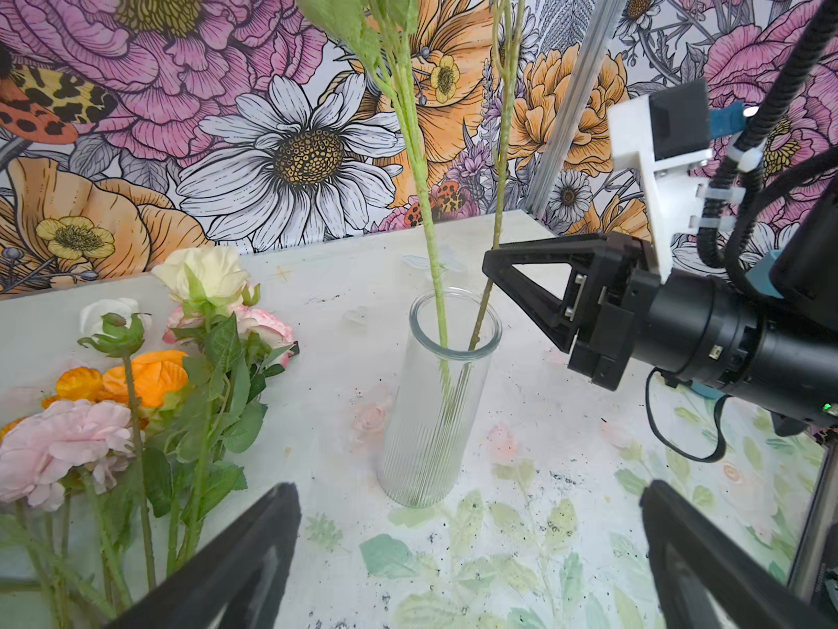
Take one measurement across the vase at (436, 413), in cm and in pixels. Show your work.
Physical size ≈ 20.6 cm
Endpoints: (417, 507), (462, 289)
Apparent size = sqrt((462 - 417)^2 + (507 - 289)^2) = 223 px
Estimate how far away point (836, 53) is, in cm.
49.7
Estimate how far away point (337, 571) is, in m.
0.296
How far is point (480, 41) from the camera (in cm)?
59.4
